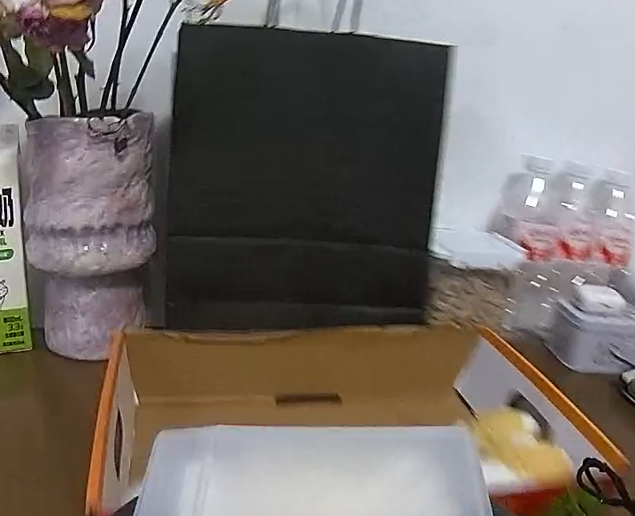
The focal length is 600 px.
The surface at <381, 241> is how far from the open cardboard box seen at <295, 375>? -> 15.1 cm
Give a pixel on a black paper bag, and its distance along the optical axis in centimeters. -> <307, 183>, 53.6 cm
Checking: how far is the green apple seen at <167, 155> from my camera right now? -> No green apple in view, so I can't say.
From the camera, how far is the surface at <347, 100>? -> 52.1 cm
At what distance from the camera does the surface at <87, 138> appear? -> 47.9 cm
